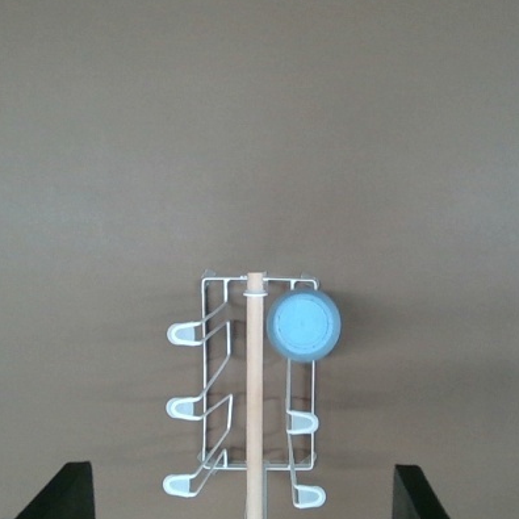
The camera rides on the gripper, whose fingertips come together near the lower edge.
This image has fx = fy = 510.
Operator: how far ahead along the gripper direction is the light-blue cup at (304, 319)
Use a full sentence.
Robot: Only counting the approach direction, the light-blue cup at (304, 319) is forward of the fingertip plane by 0.282 meters.
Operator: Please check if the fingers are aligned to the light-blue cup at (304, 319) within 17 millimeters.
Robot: Nope.
